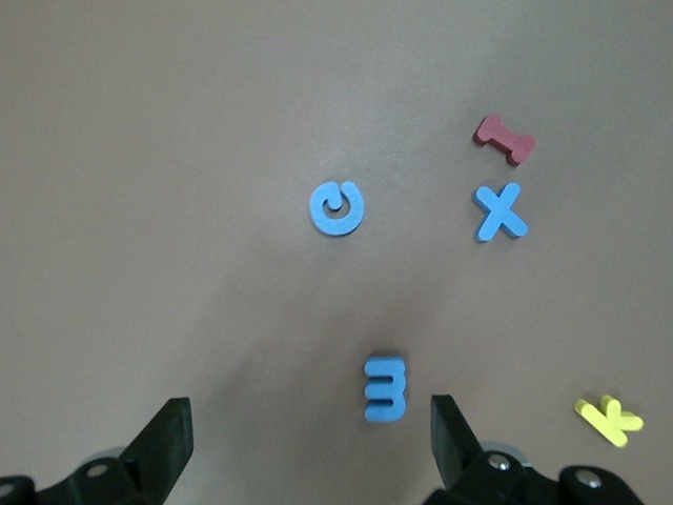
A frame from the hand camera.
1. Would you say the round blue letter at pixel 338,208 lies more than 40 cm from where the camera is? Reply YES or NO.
NO.
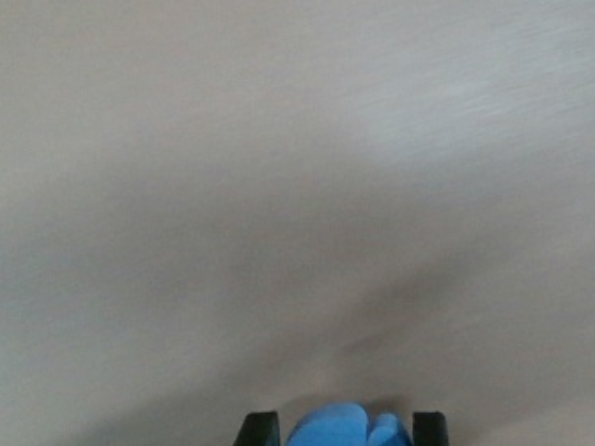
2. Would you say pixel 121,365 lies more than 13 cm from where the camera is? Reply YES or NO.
YES.
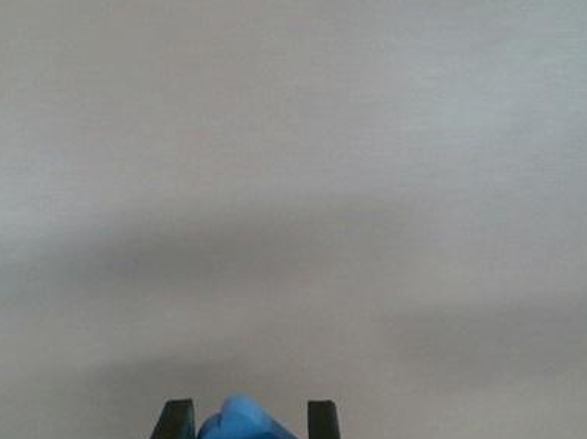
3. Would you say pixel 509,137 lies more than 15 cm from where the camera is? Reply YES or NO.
YES.
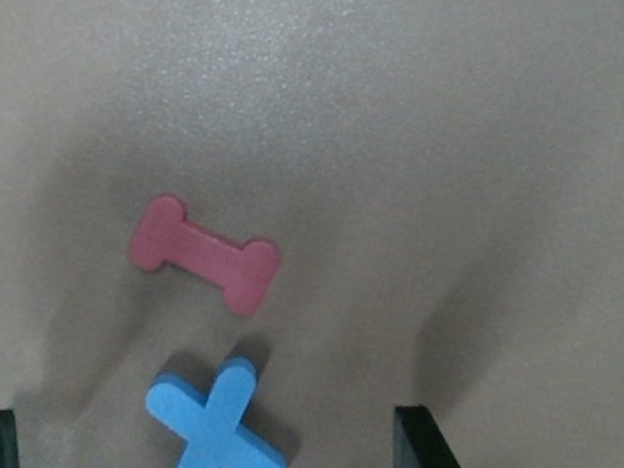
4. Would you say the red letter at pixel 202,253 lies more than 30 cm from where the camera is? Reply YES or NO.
NO.
